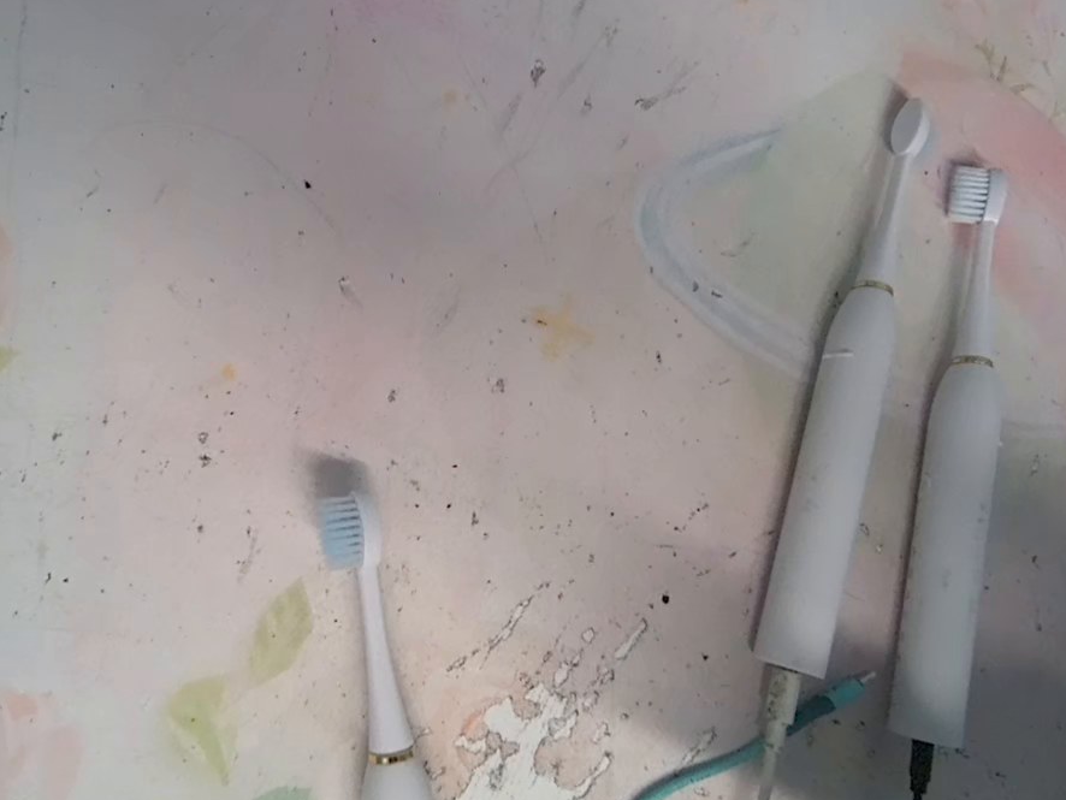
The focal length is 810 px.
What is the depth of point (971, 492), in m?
0.303
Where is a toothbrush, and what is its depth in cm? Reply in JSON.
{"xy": [969, 398], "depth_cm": 30.7}
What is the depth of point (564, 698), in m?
0.277
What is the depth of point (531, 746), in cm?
27.3
